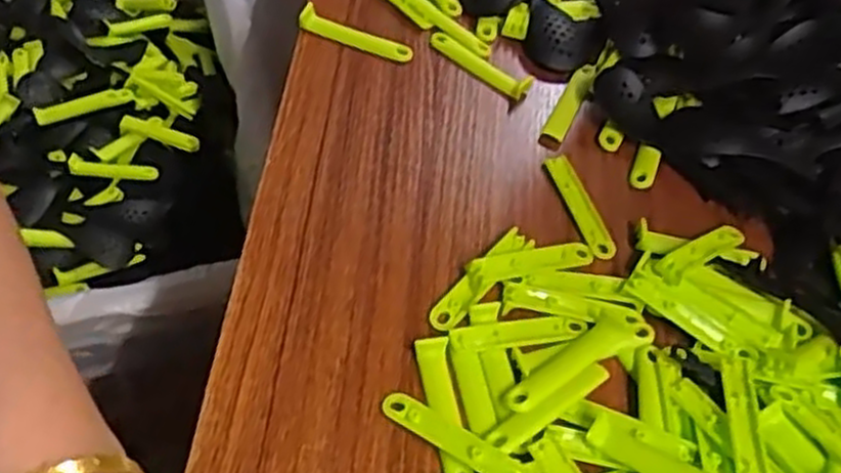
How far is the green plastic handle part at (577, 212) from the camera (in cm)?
47.0
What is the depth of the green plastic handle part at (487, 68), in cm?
53.5
